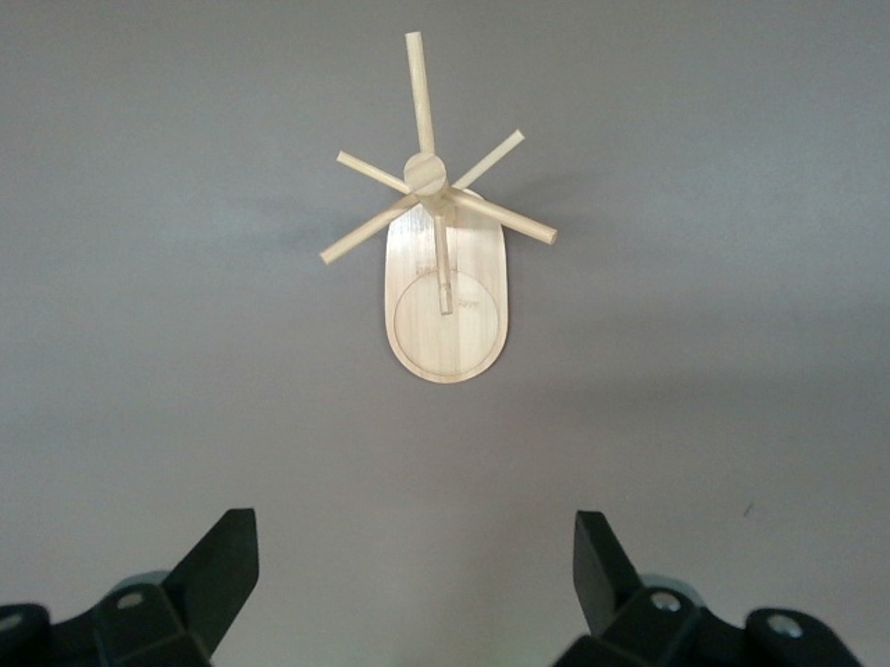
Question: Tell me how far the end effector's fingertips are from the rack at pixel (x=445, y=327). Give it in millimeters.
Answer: 449mm

